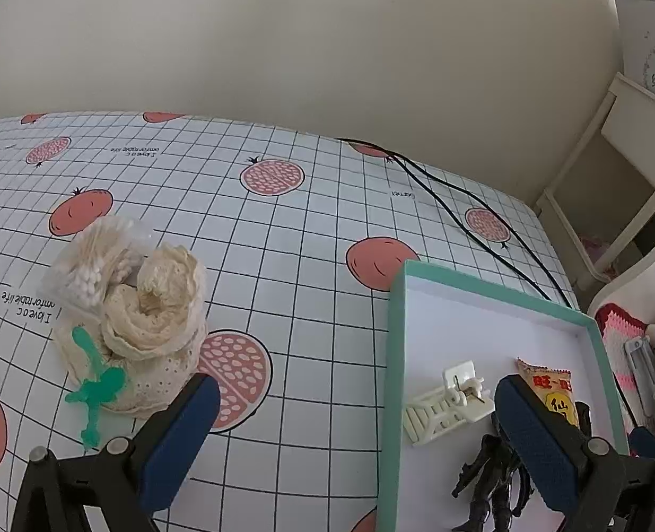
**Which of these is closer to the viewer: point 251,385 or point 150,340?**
point 150,340

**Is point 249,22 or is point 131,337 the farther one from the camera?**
point 249,22

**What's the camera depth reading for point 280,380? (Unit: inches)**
7.5

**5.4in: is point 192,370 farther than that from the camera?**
Yes

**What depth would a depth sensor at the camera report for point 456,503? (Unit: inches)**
5.9

